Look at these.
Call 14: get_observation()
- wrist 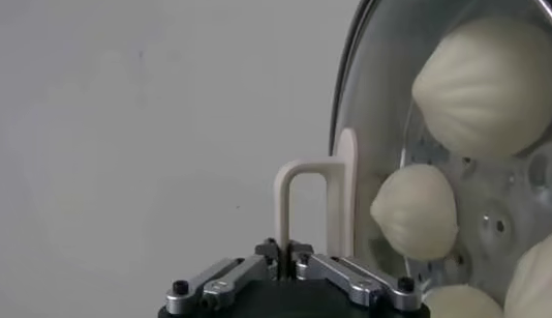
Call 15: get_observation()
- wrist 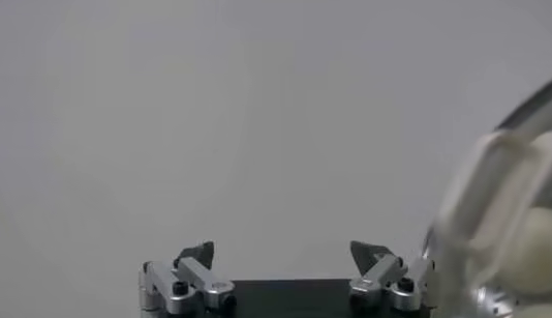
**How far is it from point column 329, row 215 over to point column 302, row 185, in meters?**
0.067 metres

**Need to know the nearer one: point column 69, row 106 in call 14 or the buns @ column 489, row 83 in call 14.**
the buns @ column 489, row 83 in call 14

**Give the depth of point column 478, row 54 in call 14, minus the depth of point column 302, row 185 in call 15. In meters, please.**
-0.397 metres

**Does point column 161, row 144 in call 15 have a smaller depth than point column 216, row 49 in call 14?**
no

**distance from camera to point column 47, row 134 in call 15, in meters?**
0.590 metres

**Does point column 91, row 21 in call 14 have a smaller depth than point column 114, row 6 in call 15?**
yes

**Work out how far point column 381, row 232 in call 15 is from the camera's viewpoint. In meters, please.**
0.565 metres

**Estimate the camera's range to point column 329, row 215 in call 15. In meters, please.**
0.567 metres

